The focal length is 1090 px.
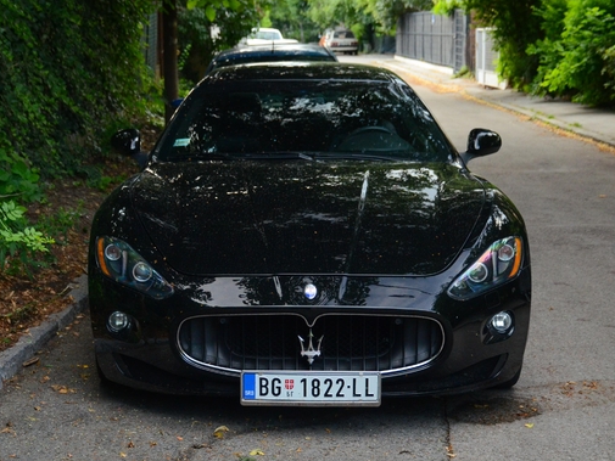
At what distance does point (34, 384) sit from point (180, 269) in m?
1.19

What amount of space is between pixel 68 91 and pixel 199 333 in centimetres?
713

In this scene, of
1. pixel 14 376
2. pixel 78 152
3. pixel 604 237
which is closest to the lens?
pixel 14 376

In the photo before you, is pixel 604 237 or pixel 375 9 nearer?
pixel 604 237

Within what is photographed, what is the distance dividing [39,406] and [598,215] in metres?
6.72

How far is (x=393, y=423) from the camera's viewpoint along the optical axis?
4826mm

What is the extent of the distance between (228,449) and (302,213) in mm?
1188

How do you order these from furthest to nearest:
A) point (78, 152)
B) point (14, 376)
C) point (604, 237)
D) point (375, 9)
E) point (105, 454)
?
point (375, 9)
point (78, 152)
point (604, 237)
point (14, 376)
point (105, 454)

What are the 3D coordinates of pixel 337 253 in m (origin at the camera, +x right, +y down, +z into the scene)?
(0.13, 0.10, 4.76)

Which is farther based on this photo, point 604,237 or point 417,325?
point 604,237

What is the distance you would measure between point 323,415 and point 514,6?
82.3 ft

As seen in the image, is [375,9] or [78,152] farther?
[375,9]

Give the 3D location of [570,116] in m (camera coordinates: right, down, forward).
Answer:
(5.13, -2.23, 21.20)

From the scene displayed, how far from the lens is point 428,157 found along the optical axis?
609 cm

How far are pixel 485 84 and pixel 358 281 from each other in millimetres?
28960

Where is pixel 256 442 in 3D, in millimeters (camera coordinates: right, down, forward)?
(-215, 892, 4587)

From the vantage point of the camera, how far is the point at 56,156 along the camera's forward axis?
10.2m

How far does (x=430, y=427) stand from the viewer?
4774mm

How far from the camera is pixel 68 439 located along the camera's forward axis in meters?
4.61

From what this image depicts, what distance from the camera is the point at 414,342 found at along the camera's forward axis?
4.69 metres

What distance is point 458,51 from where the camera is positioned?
130 ft

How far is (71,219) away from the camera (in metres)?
8.71

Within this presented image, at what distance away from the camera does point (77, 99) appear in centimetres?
1137
